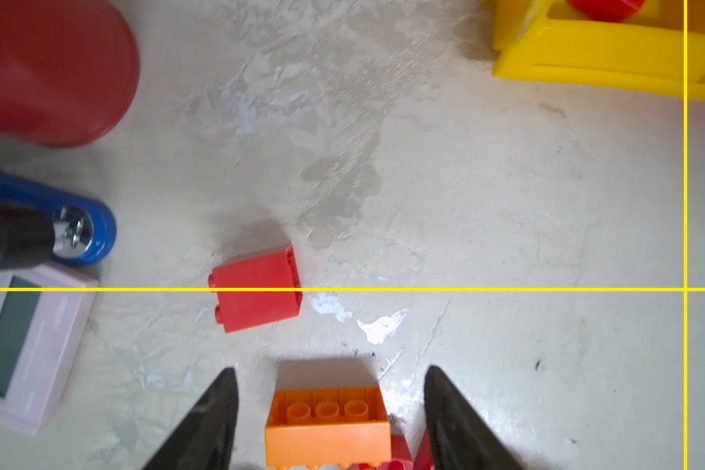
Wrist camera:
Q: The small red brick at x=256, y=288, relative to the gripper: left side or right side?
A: left
